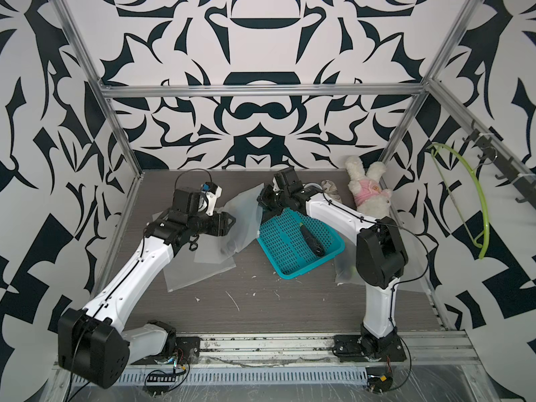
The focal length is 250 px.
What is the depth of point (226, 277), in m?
0.897
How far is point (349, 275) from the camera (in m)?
0.881
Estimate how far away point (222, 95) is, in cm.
98.0
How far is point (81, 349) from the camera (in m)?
0.419
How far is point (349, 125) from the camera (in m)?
1.087
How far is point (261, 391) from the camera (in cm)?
69.5
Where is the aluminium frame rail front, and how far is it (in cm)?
(453, 352), 76.4 cm
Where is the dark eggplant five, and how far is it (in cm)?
(316, 246), 93.1 cm
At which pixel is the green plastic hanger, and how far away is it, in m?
(482, 241), 0.679 m
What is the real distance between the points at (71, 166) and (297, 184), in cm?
71.5
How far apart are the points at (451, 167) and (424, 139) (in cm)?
16.5
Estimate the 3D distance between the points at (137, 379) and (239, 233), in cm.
50.9
